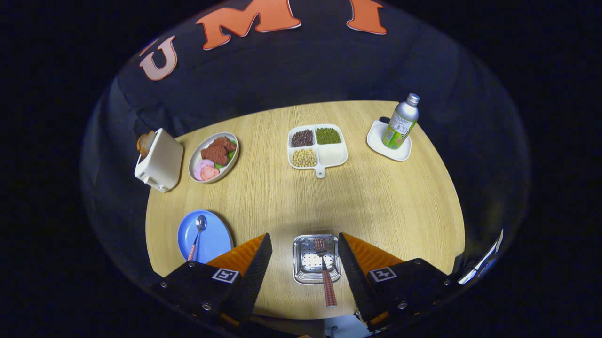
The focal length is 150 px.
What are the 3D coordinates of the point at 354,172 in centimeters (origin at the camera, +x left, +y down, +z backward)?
(-11.9, -0.9, -35.8)

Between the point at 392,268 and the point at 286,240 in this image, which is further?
the point at 286,240

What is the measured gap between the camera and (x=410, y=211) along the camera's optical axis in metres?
0.29

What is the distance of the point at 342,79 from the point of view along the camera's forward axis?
444 millimetres

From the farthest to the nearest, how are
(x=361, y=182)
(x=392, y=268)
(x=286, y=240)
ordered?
(x=361, y=182) > (x=286, y=240) > (x=392, y=268)

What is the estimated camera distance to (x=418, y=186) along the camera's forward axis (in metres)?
0.31

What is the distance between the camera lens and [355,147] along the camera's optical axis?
15.50 inches

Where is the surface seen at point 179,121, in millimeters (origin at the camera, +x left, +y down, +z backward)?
(701, -346, -592)

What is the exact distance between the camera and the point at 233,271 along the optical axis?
6.8 cm

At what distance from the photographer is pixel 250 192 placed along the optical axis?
371 millimetres

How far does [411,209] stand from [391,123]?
239mm

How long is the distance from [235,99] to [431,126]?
0.85 m

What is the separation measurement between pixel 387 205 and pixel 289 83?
1.790 ft

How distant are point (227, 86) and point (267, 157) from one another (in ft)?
1.30

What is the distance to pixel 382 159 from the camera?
0.36m

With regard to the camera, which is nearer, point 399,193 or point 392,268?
point 392,268

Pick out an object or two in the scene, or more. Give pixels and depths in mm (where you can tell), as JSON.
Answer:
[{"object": "white coaster", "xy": [378, 141], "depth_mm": 384}, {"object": "wooden table", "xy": [376, 202], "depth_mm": 314}, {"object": "white toaster", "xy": [160, 162]}, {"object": "metal bottle", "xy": [401, 123], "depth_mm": 275}, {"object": "cutlery holder", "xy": [313, 259], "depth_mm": 253}, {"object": "white divided dish", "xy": [332, 157], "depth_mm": 378}]

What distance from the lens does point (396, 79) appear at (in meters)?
0.40
